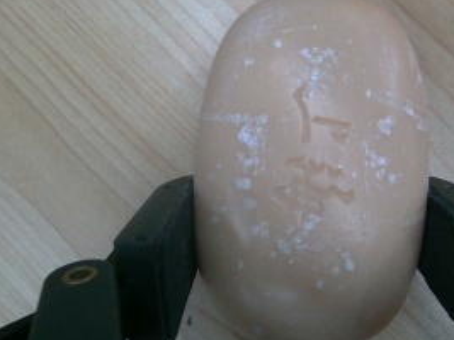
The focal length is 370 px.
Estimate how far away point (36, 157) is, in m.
0.112
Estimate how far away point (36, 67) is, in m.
0.115
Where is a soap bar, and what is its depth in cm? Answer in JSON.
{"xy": [310, 169], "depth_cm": 7.1}
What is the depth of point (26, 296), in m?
0.107
